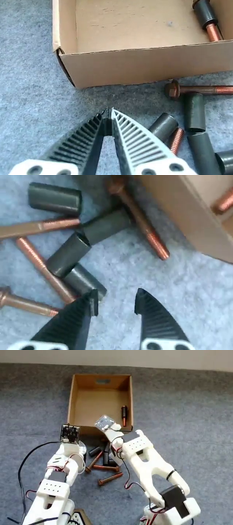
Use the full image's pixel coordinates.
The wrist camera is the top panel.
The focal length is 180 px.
The camera sees the bolts at (203,89) at a depth of 17.3cm.
The camera sees the cardboard box at (149,65) at a depth of 14.7cm.
The camera sees the spot at pixel (108,100) at a depth of 17.2cm.
The camera sees the spot at pixel (221,20) at a depth of 19.6cm.
The camera sees the spot at pixel (0,10) at a depth of 21.1cm.
